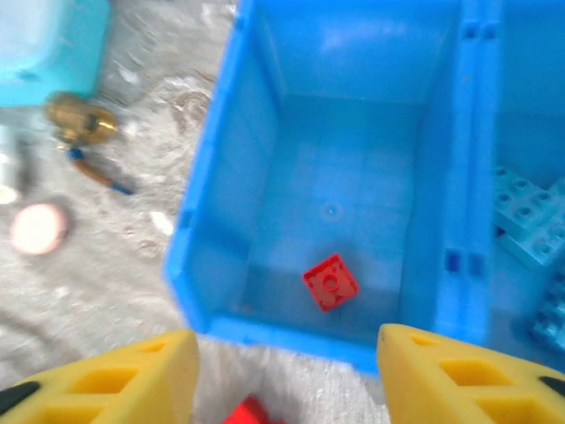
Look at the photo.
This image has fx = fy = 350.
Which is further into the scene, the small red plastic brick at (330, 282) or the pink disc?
the pink disc
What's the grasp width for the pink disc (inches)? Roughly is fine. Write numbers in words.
two inches
